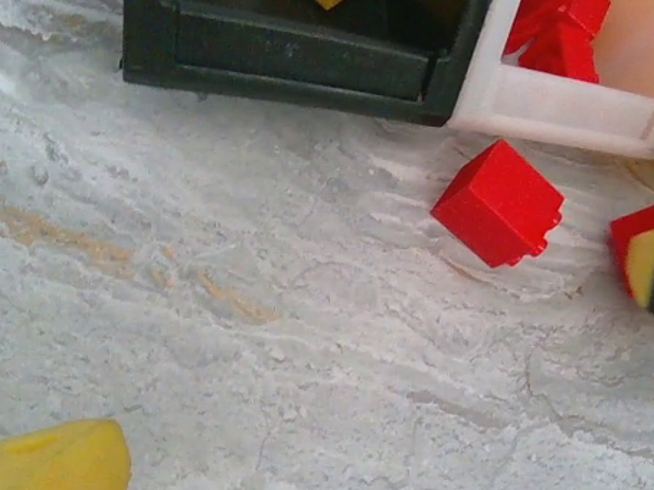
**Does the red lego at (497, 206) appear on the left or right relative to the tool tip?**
right

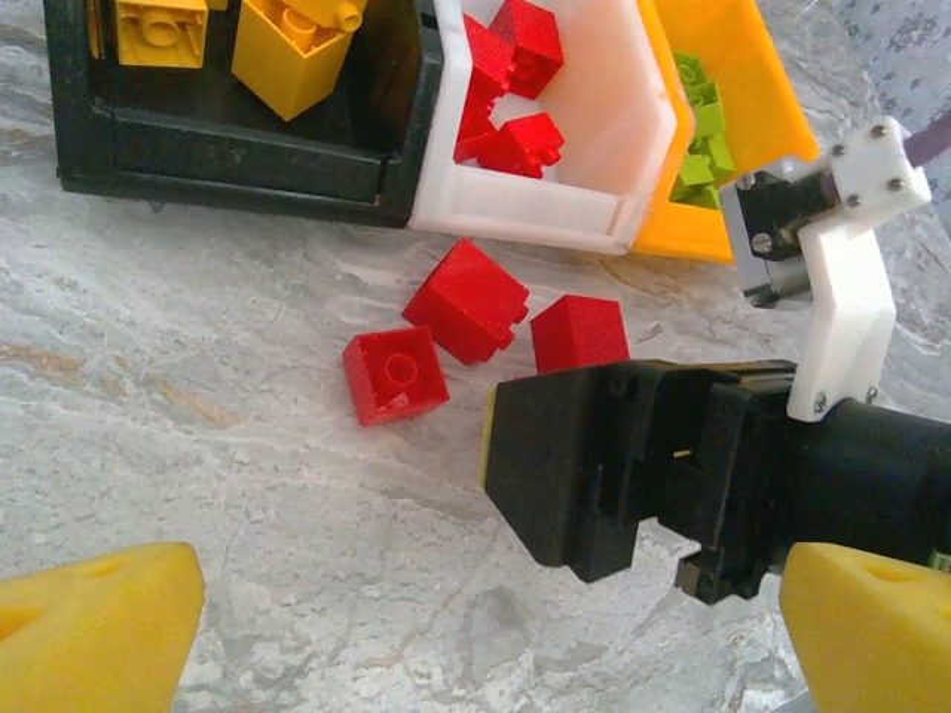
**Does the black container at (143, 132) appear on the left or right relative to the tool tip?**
left

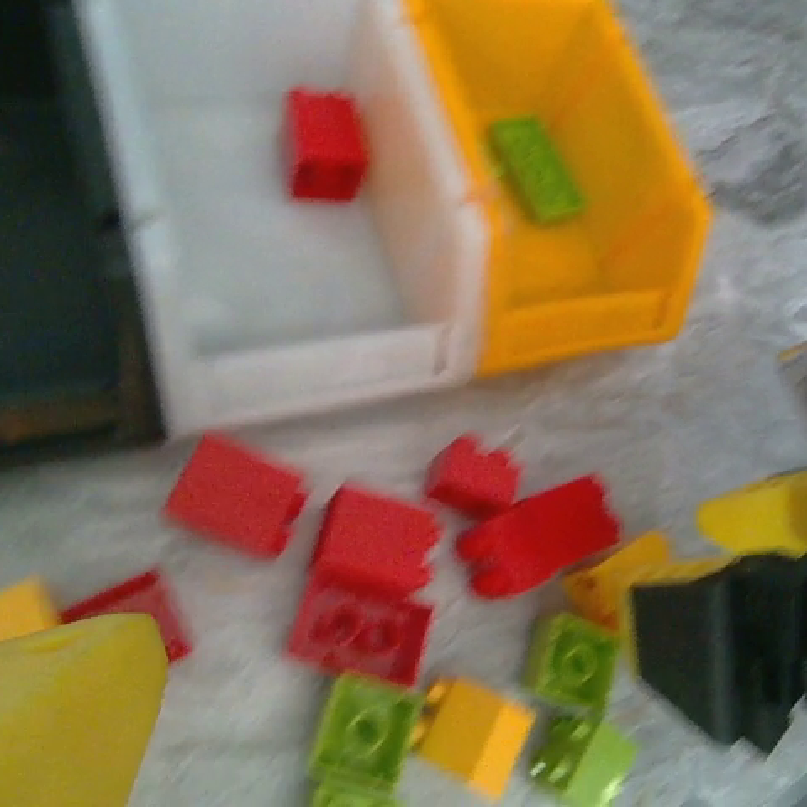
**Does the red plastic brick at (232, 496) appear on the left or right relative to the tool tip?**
left

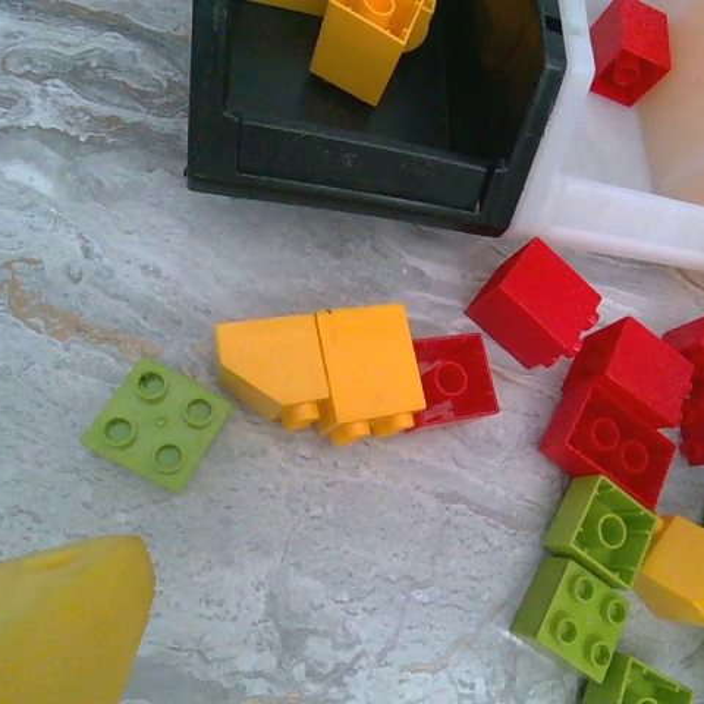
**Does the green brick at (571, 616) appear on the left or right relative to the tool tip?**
right

